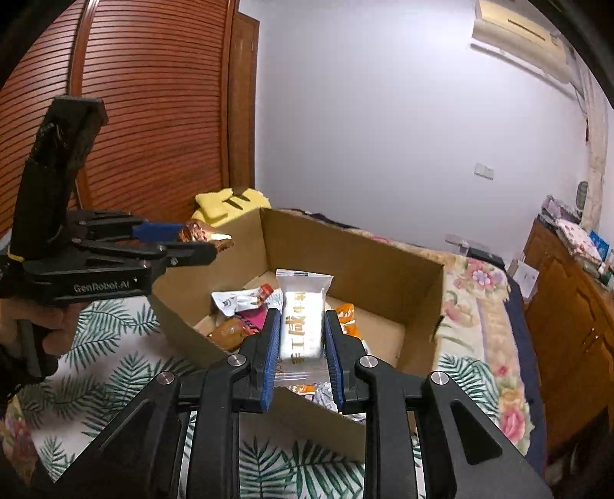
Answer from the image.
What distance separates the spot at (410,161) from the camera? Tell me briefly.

Along the camera's viewing axis, the spot at (410,161) is 1.55 m out.

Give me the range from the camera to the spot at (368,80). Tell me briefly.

The spot at (368,80) is at a depth of 1.36 m.

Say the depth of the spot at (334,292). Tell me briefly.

Looking through the camera, the spot at (334,292) is about 0.39 m away.

